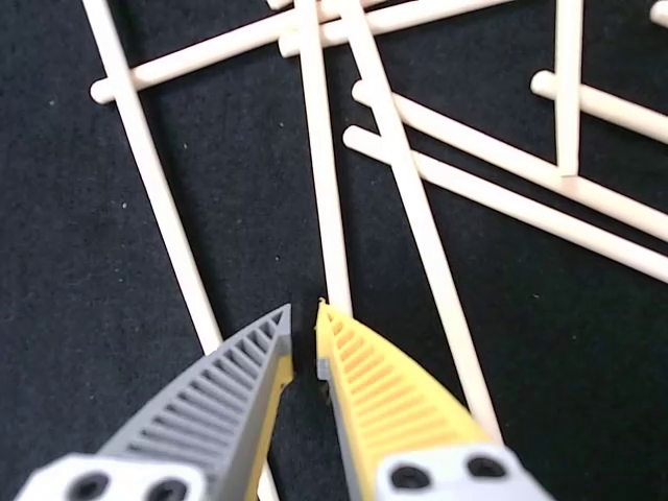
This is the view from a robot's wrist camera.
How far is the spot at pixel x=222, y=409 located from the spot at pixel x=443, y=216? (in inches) 2.9 inches
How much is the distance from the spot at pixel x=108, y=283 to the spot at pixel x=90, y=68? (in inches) 2.4 inches
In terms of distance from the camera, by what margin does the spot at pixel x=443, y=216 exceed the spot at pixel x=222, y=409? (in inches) 1.5 inches
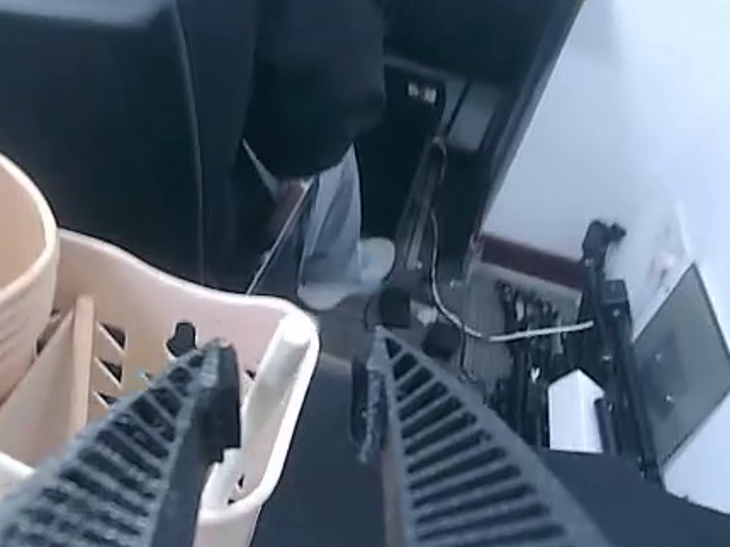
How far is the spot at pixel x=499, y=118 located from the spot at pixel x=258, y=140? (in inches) 24.2 inches
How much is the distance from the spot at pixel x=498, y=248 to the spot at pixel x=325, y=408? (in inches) 30.3 inches
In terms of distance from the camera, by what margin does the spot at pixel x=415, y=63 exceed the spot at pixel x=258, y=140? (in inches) 18.9 inches
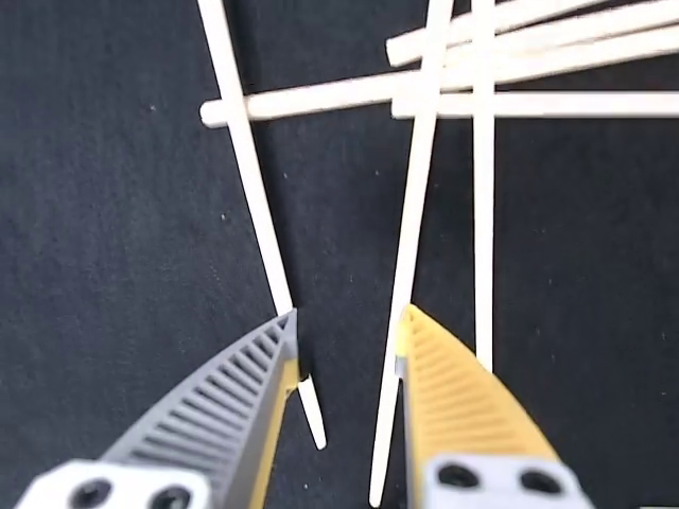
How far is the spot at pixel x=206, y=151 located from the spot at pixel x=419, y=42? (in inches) 2.6 inches
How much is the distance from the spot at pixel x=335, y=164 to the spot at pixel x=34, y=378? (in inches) 5.3 inches
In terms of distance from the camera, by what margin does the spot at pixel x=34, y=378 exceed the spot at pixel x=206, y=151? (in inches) 1.3 inches
